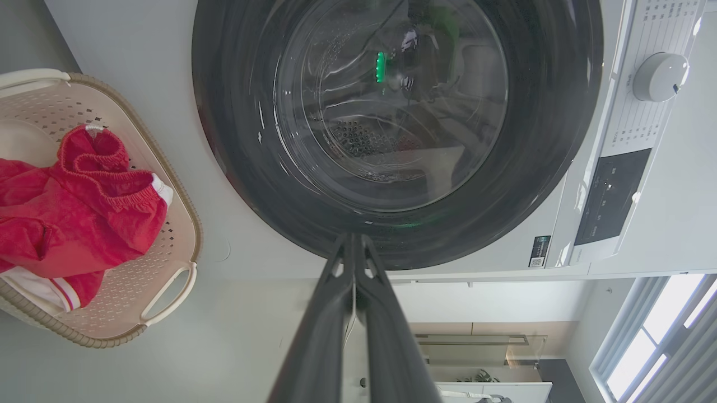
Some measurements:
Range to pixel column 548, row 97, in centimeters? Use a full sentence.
Along the camera's viewing axis, pixel column 548, row 97 is 28.8 centimeters out.

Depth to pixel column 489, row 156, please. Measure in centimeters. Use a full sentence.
From the lens, pixel column 489, row 156 is about 35.7 centimeters away.

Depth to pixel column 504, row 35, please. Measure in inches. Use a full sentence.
The distance from the camera to pixel column 504, row 35 is 11.4 inches.

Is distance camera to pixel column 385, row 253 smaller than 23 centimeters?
No

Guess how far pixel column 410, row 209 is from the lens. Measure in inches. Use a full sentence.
The estimated depth of pixel column 410, row 209 from the camera is 16.0 inches.

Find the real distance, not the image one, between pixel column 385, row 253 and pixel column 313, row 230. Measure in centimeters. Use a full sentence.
The estimated distance from pixel column 313, row 230 to pixel column 385, row 253 is 11.4 centimeters.

